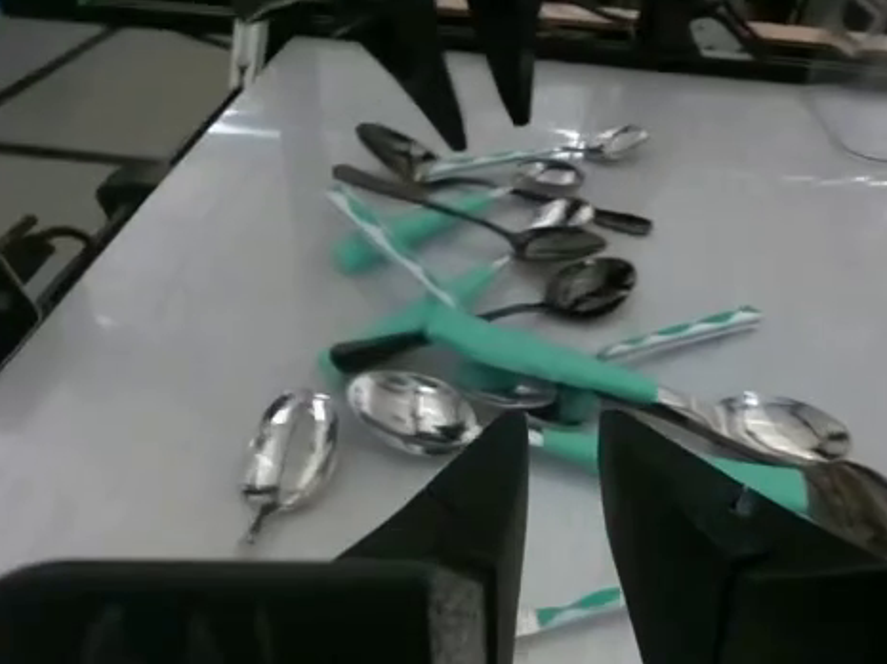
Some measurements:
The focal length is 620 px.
To drag a selection box from the center of the teal-and-white striped handle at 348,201 to the center of the silver spoon at 292,447 in top-origin pixel coordinates, would the y displacement be positive or negative?
[1] negative
[2] positive
Answer: [2] positive
If a laser pointer's dot moved from the teal-and-white striped handle to the dark shiny spoon at 588,287 on a screen displaying this picture, would it travel right or left?
[1] left
[2] right
Answer: [2] right
After the wrist spins the camera 360 degrees about its viewing axis, where does the dark shiny spoon at 588,287 appear, left or right?
[1] right
[2] left
Answer: [1] right
If I rotate the picture 90 degrees clockwise, is the gripper below or above the teal-and-white striped handle?
[1] above
[2] below
Answer: [2] below
Does hugging the left side of the frame give more or less clearance from the silver spoon at 292,447 than hugging the right side?
[1] more
[2] less
Answer: [2] less
